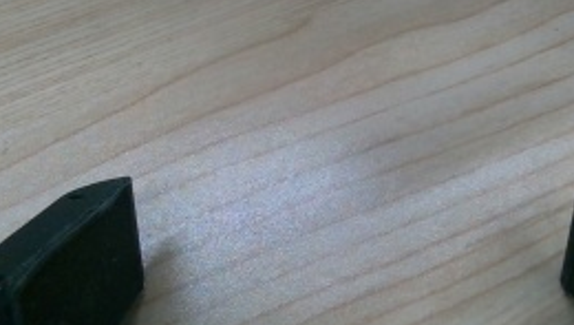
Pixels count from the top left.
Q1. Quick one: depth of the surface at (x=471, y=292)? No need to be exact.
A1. 0.13 meters

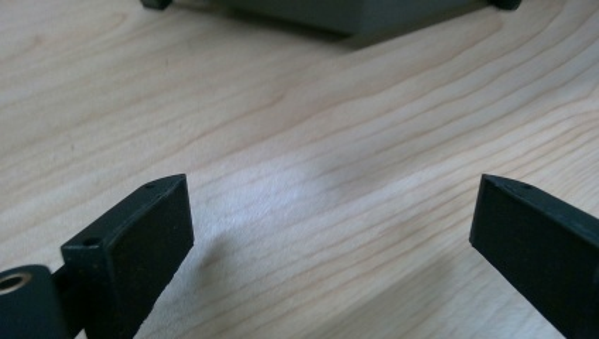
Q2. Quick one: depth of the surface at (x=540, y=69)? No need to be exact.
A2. 0.20 meters

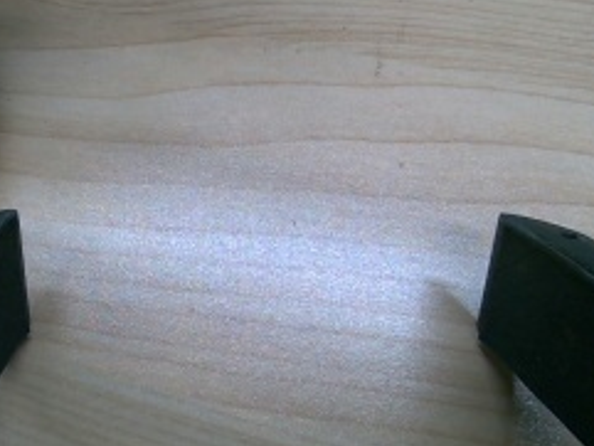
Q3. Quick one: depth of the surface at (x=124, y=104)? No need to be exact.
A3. 0.14 meters

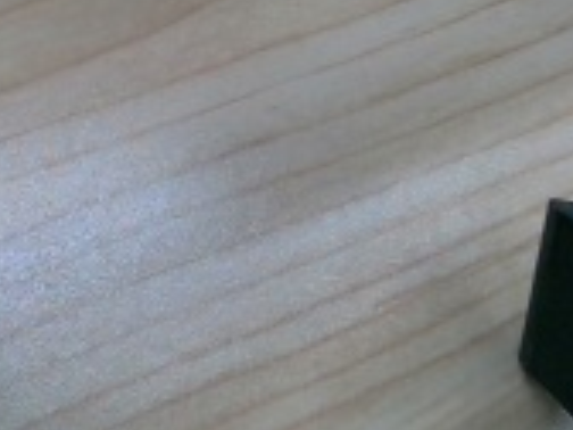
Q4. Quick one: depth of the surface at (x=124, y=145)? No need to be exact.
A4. 0.14 meters

